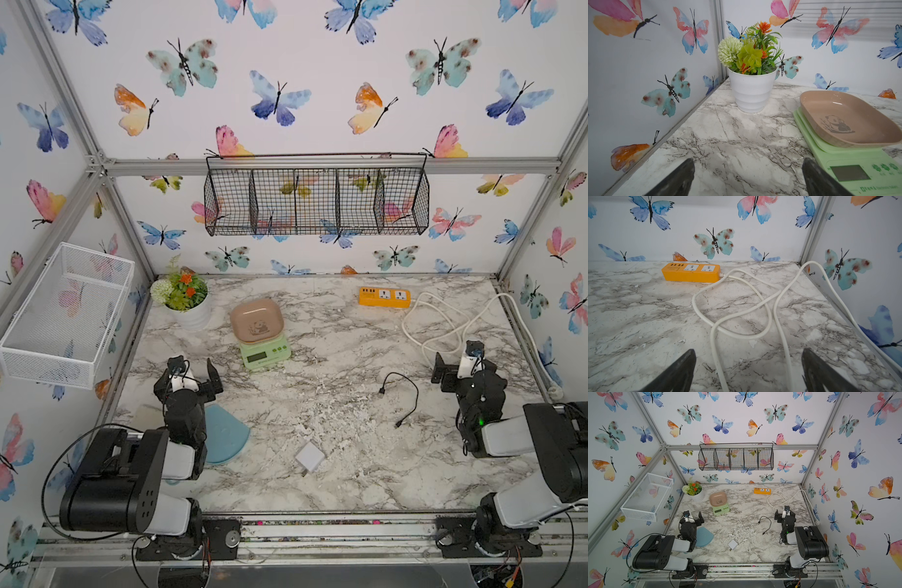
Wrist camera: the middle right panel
Query: What's the remaining forward stroke to the orange power strip @ (x=691, y=272)?
Result: 23.6 cm
Query: how much left or right till im lined up with the orange power strip @ (x=691, y=272)
Result: left by 15.4 cm
